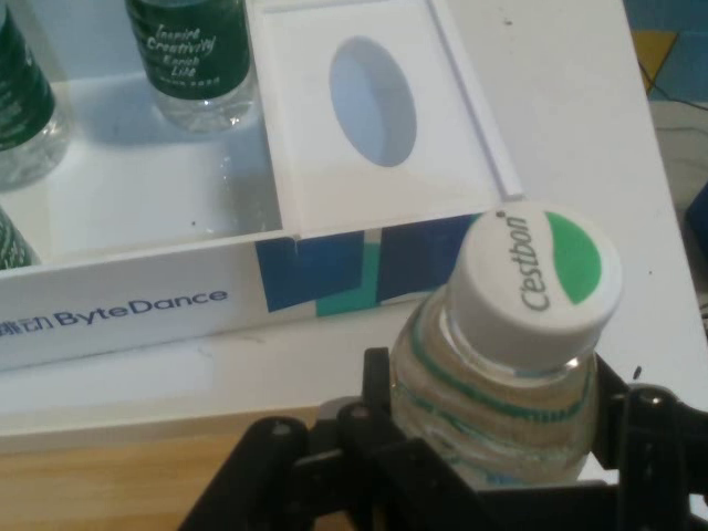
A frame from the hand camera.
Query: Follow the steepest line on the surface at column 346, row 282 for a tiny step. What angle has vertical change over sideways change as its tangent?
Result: 90 deg
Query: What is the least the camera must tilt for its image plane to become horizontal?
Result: 32 deg
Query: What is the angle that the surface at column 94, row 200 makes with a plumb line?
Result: 89 deg
